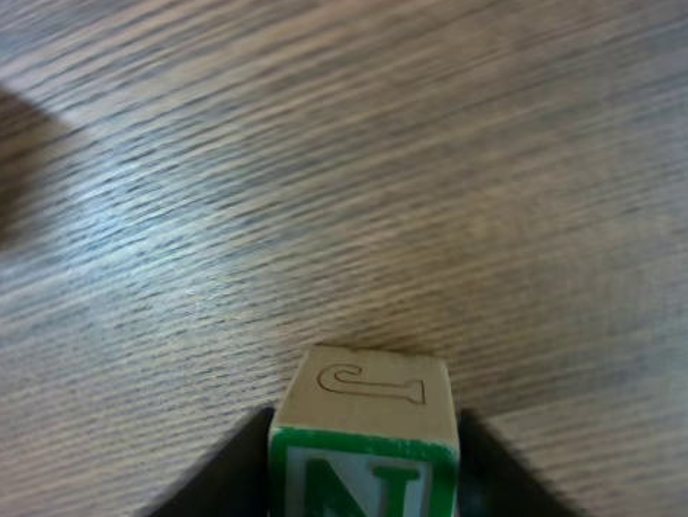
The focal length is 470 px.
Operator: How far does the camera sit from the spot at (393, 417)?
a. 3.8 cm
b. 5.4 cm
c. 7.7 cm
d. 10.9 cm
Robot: c. 7.7 cm
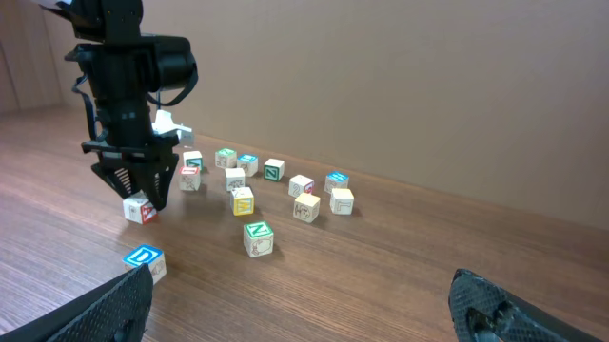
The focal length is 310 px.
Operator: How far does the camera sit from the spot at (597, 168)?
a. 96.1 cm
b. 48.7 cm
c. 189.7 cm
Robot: b. 48.7 cm
